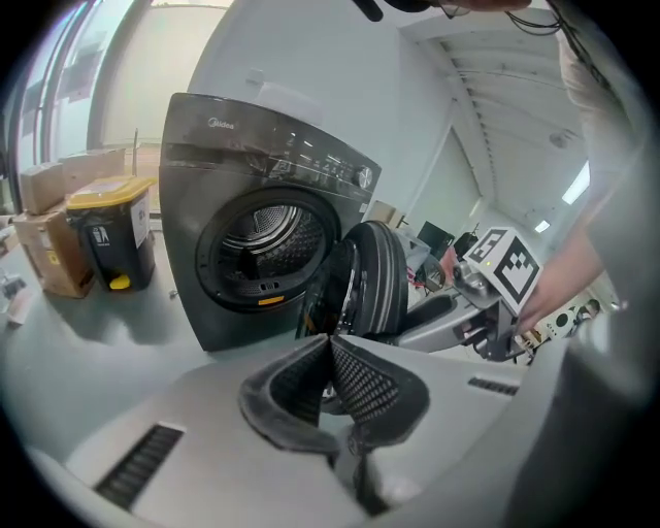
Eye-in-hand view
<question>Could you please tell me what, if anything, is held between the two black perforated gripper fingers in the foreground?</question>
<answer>Nothing visible</answer>
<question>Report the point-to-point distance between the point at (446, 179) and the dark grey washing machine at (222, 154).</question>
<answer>128.6 inches</answer>
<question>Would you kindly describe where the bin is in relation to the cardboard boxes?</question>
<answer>The bin is next to the cardboard boxes.</answer>
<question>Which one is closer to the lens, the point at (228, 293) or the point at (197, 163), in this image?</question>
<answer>the point at (197, 163)</answer>
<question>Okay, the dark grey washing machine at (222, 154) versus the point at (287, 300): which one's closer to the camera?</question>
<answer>the dark grey washing machine at (222, 154)</answer>
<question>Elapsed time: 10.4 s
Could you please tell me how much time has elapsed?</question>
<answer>10.4 seconds</answer>
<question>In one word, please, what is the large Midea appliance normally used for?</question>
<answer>Laundry</answer>
